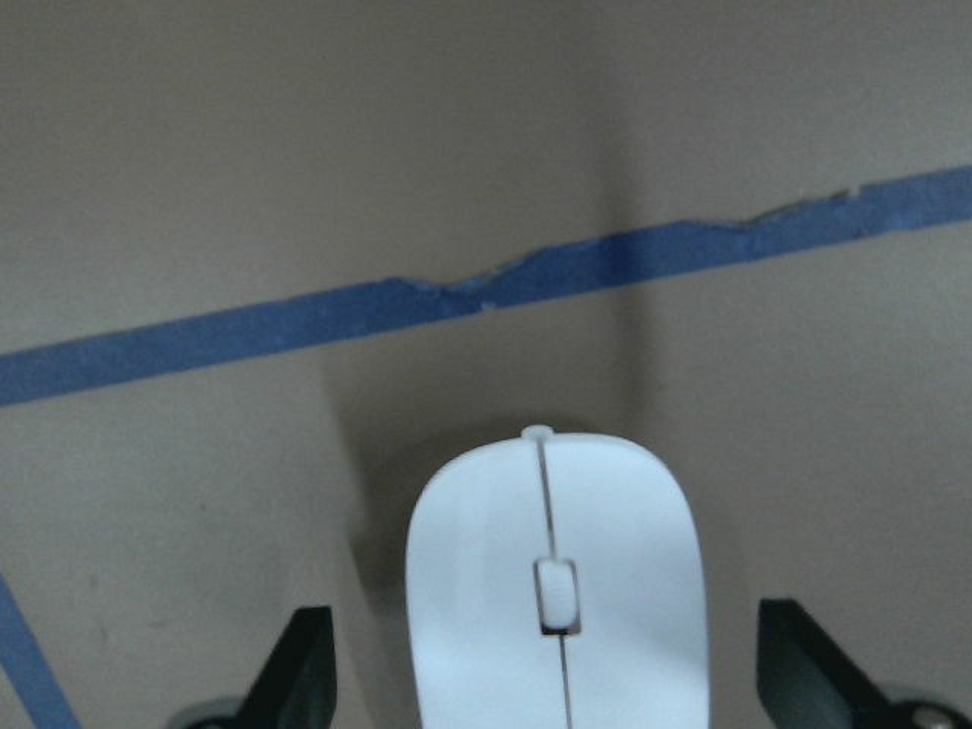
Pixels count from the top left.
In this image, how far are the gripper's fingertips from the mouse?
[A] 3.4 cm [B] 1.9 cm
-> A
